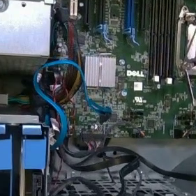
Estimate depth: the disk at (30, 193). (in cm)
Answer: About 23.7 cm
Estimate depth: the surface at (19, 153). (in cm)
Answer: About 24.9 cm
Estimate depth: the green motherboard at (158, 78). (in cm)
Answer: About 40.2 cm
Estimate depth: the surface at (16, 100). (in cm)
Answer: About 30.0 cm
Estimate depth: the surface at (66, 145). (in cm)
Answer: About 38.1 cm
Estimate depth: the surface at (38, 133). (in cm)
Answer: About 23.2 cm
